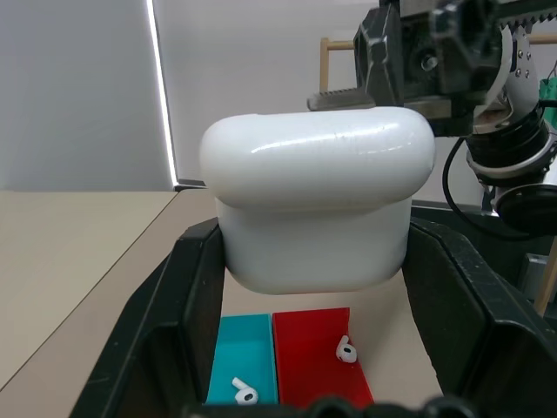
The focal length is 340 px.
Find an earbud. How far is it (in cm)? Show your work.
Position in the image: (346, 354)
Endpoints: (346, 335), (346, 361)
Size in the image = 361 - 335 = 26 px
Real size: about 2.2 cm
Distance = focal length * real size / size in the image = 340 * 2.2 / 26 = 28.8 cm
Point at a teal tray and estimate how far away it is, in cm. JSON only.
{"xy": [244, 353], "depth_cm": 30.7}
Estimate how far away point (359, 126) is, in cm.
7.3
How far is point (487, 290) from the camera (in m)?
0.062
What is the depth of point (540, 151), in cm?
26.8
